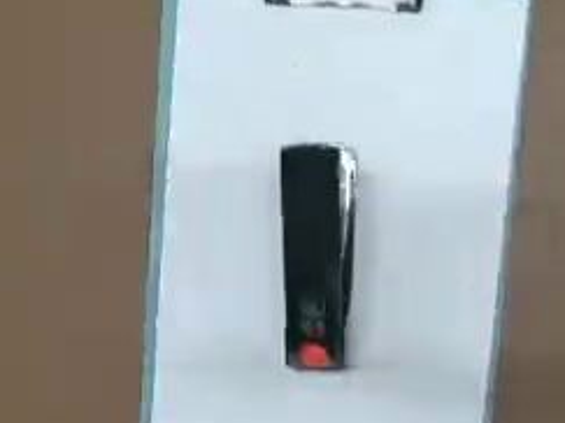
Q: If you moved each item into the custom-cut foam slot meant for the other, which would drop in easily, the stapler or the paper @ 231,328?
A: the stapler
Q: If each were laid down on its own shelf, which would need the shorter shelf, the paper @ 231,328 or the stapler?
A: the stapler
